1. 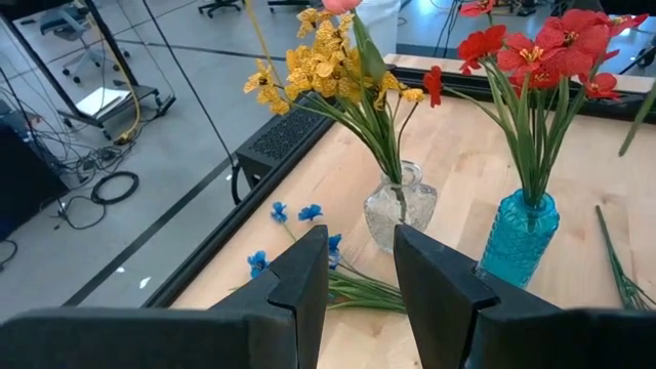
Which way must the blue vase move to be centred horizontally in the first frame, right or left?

Left

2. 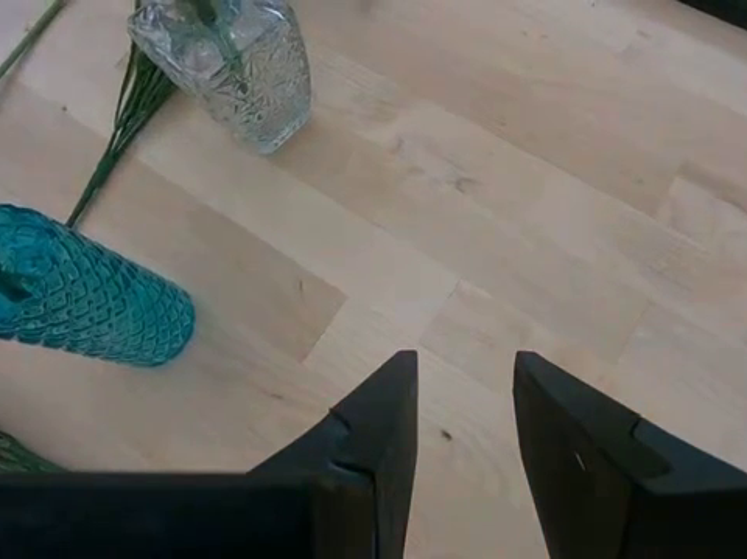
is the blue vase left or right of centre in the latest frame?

Left

